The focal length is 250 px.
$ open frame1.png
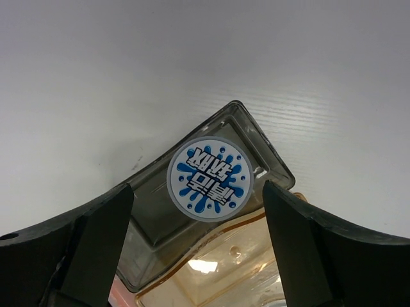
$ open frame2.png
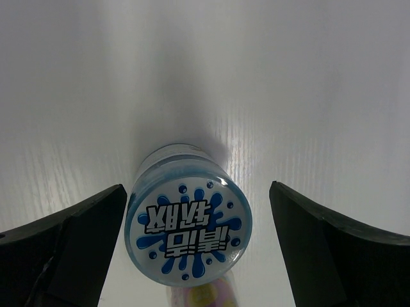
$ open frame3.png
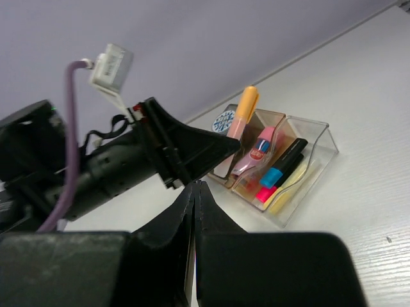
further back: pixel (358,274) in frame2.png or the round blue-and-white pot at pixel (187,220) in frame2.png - the round blue-and-white pot at pixel (187,220) in frame2.png
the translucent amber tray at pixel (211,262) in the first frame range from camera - 26.1 cm
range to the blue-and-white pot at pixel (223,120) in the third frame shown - 51.1 cm
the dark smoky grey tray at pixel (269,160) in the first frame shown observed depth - 18.8 cm
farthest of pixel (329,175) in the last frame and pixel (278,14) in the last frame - pixel (278,14) in the last frame
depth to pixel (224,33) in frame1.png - 24.7 cm
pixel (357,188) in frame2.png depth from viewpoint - 21.7 cm
